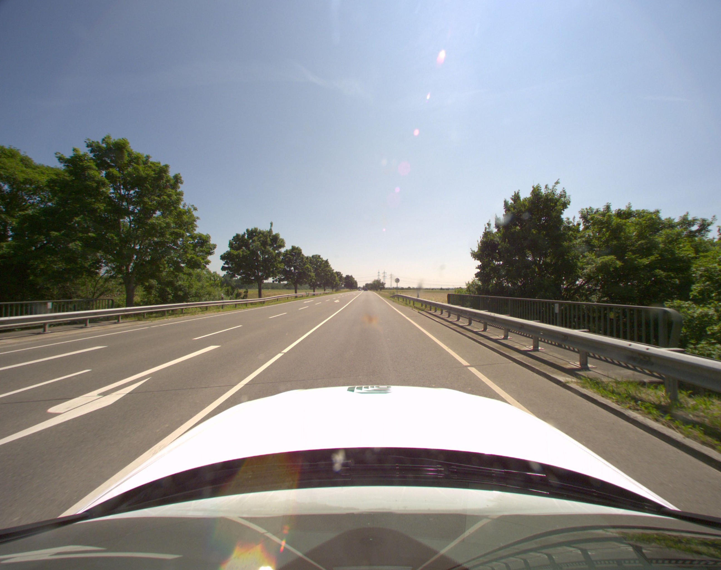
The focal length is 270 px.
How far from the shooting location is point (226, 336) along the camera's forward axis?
27.8 feet

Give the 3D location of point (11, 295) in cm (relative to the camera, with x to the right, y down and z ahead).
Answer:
(-2053, 68, 1564)

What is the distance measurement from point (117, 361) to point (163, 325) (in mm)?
6907

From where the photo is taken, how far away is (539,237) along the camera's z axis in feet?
54.1

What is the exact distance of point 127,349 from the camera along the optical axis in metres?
6.88

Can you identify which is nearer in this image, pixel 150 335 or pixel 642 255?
pixel 150 335

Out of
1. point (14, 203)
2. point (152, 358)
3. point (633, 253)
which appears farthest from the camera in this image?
point (14, 203)

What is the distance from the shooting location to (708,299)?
9028 millimetres

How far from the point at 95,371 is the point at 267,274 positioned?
2711 centimetres

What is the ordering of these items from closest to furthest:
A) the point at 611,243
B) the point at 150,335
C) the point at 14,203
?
the point at 150,335 → the point at 611,243 → the point at 14,203

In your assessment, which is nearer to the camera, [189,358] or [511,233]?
[189,358]

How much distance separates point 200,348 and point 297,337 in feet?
8.24

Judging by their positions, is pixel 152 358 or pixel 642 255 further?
pixel 642 255

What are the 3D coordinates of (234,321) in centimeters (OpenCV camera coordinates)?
(-621, 178, 1274)

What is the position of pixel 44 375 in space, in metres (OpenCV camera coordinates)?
(-5.76, 1.63, 4.85)

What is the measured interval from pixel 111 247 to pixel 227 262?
17587 mm

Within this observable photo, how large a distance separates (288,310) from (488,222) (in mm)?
15818

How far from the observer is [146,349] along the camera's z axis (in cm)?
696

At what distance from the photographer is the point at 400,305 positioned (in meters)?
22.6

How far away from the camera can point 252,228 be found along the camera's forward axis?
107 ft

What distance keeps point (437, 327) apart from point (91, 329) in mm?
12937

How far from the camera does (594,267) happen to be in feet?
45.3

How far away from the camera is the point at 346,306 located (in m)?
22.3
